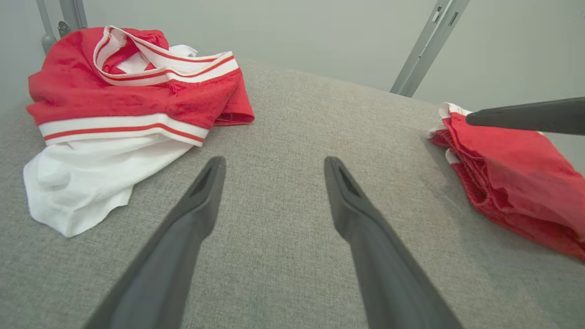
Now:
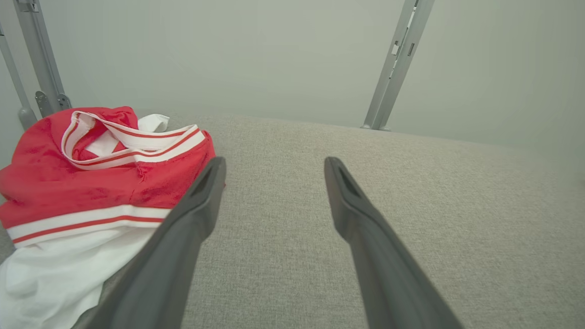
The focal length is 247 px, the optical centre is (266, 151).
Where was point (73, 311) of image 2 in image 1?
[103, 207]
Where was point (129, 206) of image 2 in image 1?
[164, 116]
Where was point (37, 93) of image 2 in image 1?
[60, 23]
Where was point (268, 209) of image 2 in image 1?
[295, 147]
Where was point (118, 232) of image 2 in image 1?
[151, 140]
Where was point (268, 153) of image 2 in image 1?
[296, 98]
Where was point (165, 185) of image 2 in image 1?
[199, 102]
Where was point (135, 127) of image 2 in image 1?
[167, 50]
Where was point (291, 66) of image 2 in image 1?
[323, 22]
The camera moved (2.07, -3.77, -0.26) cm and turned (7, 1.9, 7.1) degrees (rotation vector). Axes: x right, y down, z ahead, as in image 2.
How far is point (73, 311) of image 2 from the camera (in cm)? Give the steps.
Same point in image 1: (103, 207)
Lens distortion: too large to triangulate
Estimated depth ~ 16.2 cm
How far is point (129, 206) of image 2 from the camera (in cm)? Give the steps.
Same point in image 1: (164, 116)
Lens distortion: small
With the camera's turn undone = (164, 116) rotated by (-7, -1.9, -7.1) degrees = (153, 159)
Parallax in y = 159 - 206 = -47 px
Pixels from centre = 159 - 151 = 8 px
Depth = (focal length * move down - pixels from centre * move ahead) / parallax = (247 * (-3.77) - 8 * (-0.26)) / (-47) = (-931.19 - (-2.08)) / (-47) = -929.11 / (-47) = 19.8 cm
